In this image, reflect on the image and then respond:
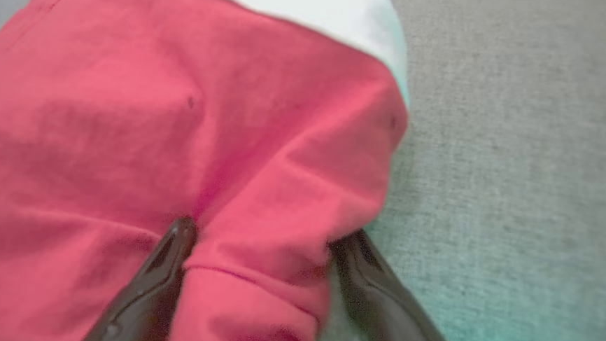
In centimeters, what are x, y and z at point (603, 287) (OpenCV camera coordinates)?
(7.2, 2.8, 8.8)

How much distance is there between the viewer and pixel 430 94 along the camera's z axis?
129 mm

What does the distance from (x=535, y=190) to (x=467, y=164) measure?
0.019 metres

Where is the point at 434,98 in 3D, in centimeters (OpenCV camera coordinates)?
(4.5, -2.4, 12.7)

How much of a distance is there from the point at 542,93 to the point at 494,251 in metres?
0.063

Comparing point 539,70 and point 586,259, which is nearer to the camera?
point 586,259

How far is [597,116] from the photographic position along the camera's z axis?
11.8 cm

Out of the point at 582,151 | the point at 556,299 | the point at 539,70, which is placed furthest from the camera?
the point at 539,70

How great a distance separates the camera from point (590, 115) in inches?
4.66

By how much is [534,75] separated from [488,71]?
0.58 inches

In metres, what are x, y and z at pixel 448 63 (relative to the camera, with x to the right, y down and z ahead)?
(0.053, -0.039, 0.137)

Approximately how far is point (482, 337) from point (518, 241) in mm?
28

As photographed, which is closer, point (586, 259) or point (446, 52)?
point (586, 259)

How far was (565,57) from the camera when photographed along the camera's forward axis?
0.135 metres

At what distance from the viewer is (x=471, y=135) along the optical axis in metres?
0.117

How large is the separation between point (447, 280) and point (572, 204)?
4.2cm

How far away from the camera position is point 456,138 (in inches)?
4.58

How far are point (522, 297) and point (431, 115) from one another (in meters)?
0.061

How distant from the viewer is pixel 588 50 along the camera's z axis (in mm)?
136

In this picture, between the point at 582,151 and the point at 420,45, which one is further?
the point at 420,45

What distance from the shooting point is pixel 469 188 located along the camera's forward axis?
0.347ft

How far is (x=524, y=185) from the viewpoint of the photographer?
105mm

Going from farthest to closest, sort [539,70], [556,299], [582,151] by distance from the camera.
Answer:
[539,70], [582,151], [556,299]
